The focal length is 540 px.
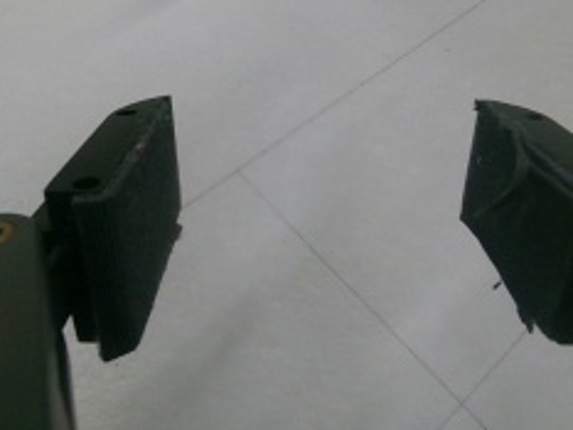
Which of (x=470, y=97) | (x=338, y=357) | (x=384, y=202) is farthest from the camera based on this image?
(x=470, y=97)

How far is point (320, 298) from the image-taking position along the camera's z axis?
0.154 m

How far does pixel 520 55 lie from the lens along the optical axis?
0.200 metres

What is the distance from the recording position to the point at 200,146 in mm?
177

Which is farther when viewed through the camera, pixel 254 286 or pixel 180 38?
pixel 180 38

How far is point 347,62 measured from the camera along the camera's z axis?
0.197 metres

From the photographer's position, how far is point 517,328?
0.153 meters

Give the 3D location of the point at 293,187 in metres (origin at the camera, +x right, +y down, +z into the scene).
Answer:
(0.002, -0.009, 0.171)

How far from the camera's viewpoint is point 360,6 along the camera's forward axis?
21.1cm

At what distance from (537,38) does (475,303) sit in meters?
0.115

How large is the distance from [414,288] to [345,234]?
26 mm

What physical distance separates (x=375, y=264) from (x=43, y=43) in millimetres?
145

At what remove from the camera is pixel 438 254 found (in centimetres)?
16.2

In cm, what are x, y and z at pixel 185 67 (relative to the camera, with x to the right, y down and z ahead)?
(-3.7, -5.4, 19.3)

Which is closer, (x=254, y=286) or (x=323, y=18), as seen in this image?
(x=254, y=286)

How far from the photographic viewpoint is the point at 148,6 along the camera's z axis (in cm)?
20.7

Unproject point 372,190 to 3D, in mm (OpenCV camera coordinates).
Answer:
(28, -8, 172)

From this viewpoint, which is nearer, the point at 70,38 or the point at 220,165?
the point at 220,165

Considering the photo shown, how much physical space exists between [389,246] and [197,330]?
61 mm

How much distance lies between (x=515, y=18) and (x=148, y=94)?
0.482 feet

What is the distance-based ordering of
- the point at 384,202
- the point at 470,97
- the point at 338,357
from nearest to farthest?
1. the point at 338,357
2. the point at 384,202
3. the point at 470,97

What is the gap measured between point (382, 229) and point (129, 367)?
82 millimetres

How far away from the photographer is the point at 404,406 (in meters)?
0.142
